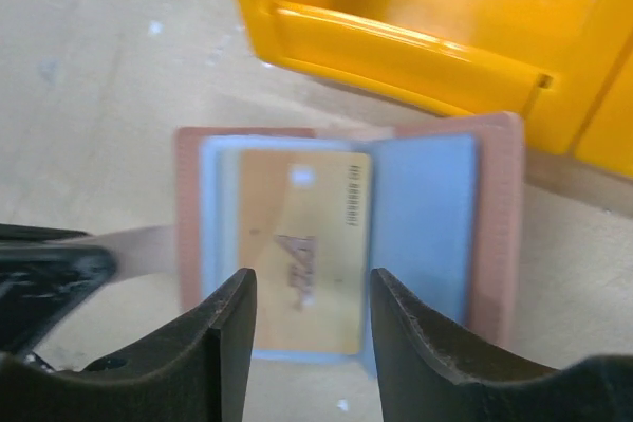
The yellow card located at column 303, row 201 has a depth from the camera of eighteen centimetres.
